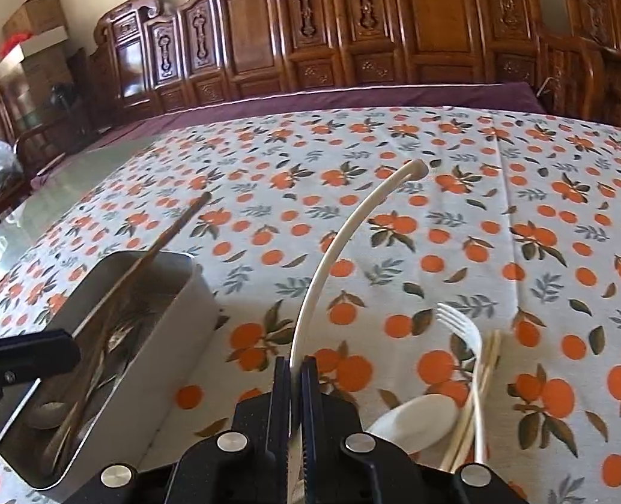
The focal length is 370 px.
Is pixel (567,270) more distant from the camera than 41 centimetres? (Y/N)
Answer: N.
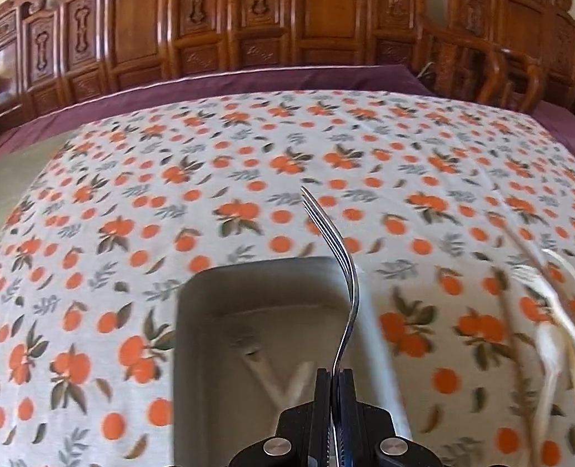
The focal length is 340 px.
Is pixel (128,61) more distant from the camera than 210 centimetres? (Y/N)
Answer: N.
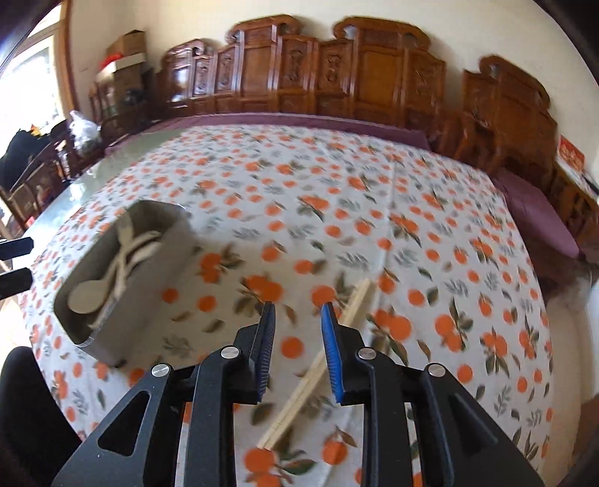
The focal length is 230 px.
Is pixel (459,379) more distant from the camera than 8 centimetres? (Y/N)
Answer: Y.
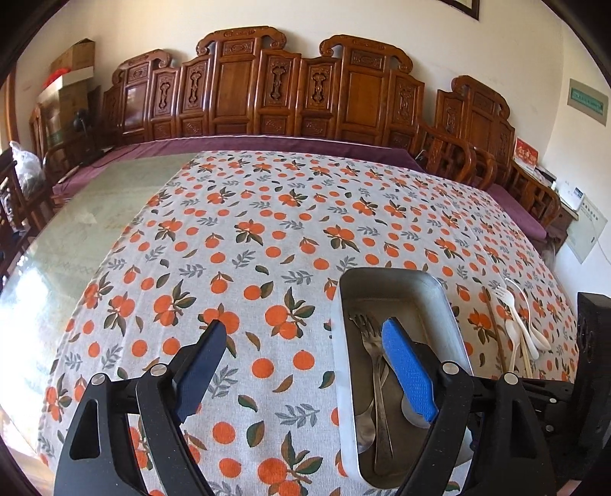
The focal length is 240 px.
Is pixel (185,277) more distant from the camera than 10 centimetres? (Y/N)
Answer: Y.
